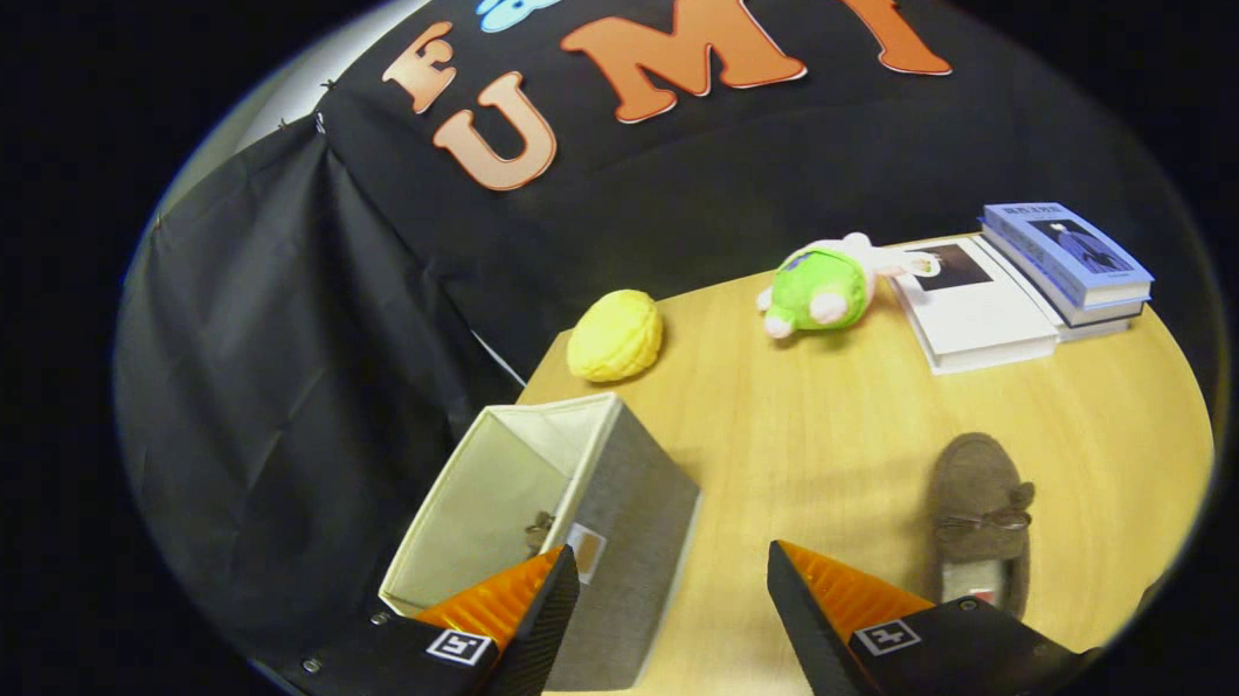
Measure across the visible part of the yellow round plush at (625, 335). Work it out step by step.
Real span ~ 14.0 cm
Edges: (570, 335), (662, 335)
Apparent span = 662 - 570 = 92 px
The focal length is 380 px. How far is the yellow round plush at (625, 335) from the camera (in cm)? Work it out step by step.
Depth = focal length * real span / apparent span = 380 * 14.0 / 92 = 57.8 cm
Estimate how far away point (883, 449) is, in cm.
31.8
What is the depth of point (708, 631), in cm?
27.0
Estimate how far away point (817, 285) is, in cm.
38.4
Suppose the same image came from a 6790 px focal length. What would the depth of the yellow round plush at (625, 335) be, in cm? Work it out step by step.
Depth = focal length * real span / apparent span = 6790 * 14.0 / 92 = 1033.3 cm
